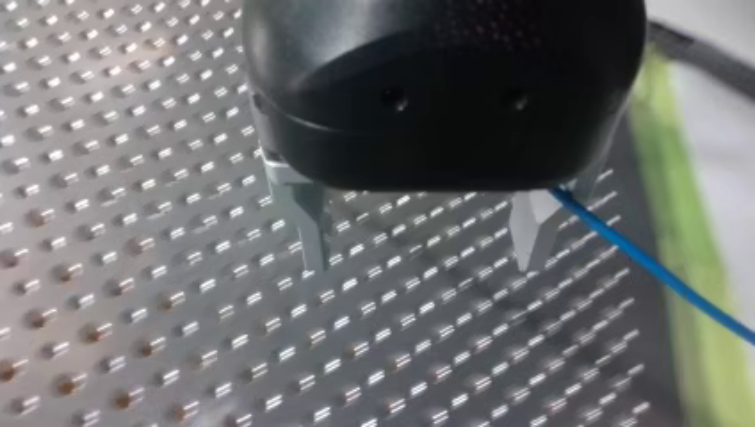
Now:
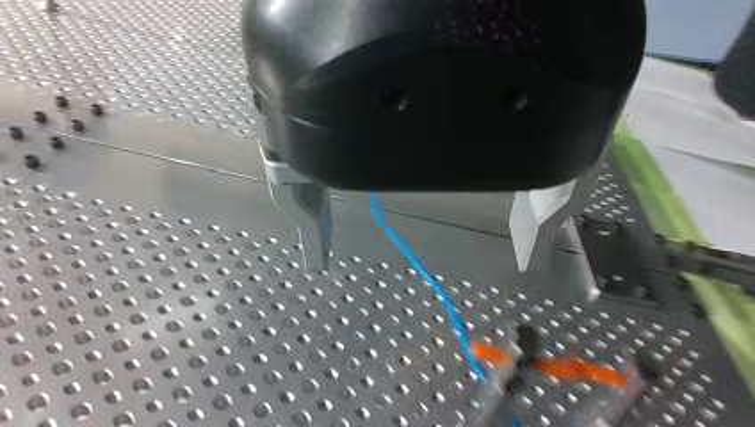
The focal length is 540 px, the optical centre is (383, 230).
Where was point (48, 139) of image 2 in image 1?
out of view
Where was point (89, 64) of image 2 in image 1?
out of view
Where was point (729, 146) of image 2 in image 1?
out of view
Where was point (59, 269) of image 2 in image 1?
out of view
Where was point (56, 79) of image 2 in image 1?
out of view
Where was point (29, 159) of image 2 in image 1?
out of view
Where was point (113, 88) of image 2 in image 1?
out of view
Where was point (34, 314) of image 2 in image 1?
out of view
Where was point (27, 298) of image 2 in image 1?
out of view
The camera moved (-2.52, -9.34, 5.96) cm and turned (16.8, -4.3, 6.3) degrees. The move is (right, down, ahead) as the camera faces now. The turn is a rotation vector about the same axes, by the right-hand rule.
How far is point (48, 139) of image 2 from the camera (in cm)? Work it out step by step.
Match in image 1: out of view, so can't triangulate
Depth by eye ≈ 40.8 cm
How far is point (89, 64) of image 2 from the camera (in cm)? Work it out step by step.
Match in image 1: out of view, so can't triangulate
Depth by eye ≈ 52.2 cm
